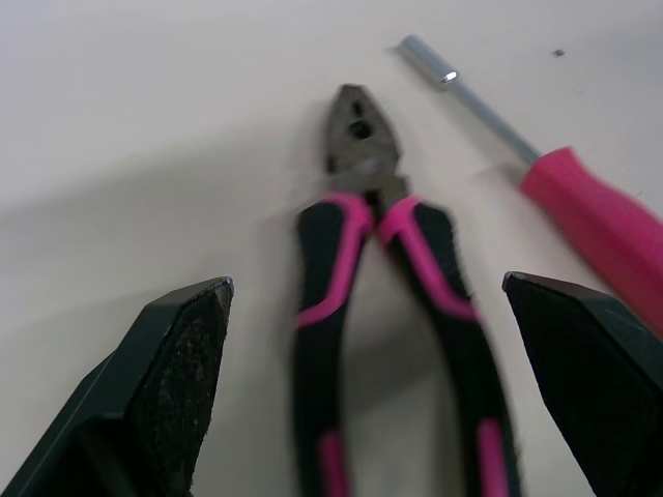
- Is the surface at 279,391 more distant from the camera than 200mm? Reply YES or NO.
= NO
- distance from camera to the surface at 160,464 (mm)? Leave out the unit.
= 60
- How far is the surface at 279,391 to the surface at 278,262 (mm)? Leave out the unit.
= 39
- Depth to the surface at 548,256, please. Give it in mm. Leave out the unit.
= 136
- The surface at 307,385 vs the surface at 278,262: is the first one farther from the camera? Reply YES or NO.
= NO
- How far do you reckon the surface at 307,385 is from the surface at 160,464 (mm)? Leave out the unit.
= 40
